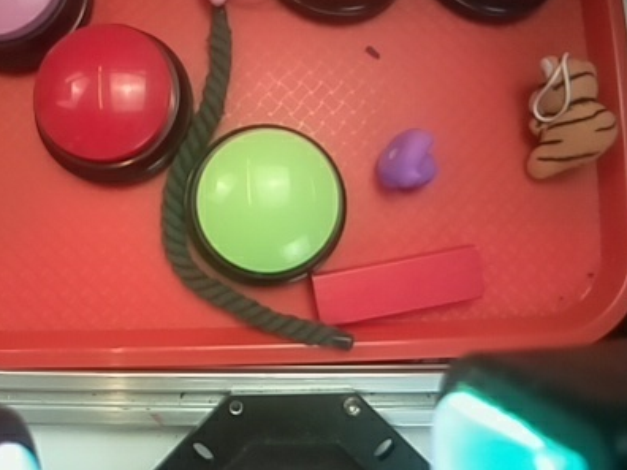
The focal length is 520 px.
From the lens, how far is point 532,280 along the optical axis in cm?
31.2

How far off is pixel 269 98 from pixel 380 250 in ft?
0.346

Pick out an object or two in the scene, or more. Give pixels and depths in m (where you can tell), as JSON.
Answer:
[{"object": "red tray", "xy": [81, 323], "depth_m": 0.273}, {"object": "green rope", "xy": [176, 216]}]

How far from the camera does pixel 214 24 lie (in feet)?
0.951

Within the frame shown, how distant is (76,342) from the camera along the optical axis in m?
0.264

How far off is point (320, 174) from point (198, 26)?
11.6 cm

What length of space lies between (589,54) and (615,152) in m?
0.062

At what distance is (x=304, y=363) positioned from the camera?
0.285 metres

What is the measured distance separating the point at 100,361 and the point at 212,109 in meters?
0.149

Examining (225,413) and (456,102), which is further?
(456,102)

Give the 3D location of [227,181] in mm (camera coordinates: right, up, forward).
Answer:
(-43, 27, 260)

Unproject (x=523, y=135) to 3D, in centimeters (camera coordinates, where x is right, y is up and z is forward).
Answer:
(12.2, 5.8, 31.7)

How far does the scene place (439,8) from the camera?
315mm

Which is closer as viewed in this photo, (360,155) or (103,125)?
(103,125)

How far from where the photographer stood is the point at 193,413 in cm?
27.6

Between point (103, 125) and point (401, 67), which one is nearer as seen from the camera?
point (103, 125)

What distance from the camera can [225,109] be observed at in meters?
0.292

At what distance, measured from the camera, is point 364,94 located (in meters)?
0.304
